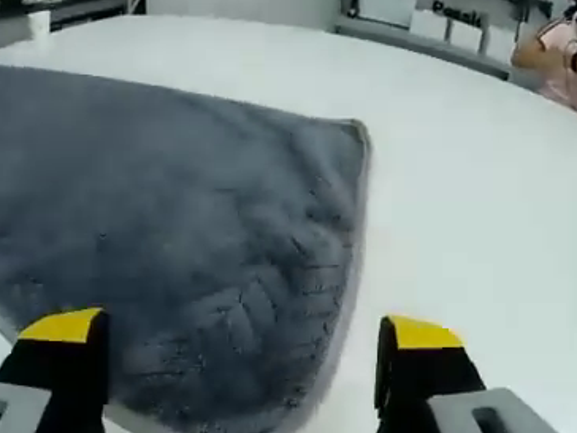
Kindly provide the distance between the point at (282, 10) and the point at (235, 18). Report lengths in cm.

About 42.9 cm.

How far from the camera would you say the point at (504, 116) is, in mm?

The depth is 518 mm.

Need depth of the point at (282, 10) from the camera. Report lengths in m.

2.351 m from the camera.

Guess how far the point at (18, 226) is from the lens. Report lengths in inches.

6.6 in from the camera.

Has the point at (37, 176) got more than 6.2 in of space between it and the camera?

Yes

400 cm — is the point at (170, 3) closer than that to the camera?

Yes

